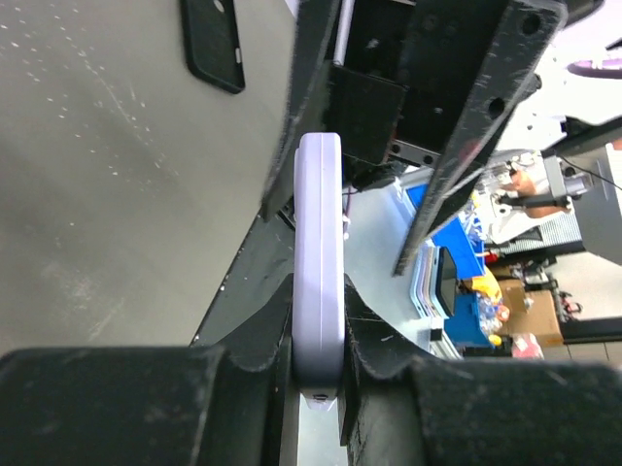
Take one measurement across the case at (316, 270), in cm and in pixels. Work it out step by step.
Actual size ≈ 1.2 cm
Endpoints: (294, 270), (343, 270)
Size in pixels = 343 - 294 = 49 px
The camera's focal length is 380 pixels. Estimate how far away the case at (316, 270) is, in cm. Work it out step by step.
Distance from the camera = focal length * actual size / size in pixels = 380 * 1.2 / 49 = 9.3 cm
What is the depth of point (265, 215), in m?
0.18
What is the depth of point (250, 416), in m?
0.06
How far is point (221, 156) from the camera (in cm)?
40.1
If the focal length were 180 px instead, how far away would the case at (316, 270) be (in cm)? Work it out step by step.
Distance from the camera = focal length * actual size / size in pixels = 180 * 1.2 / 49 = 4.4 cm
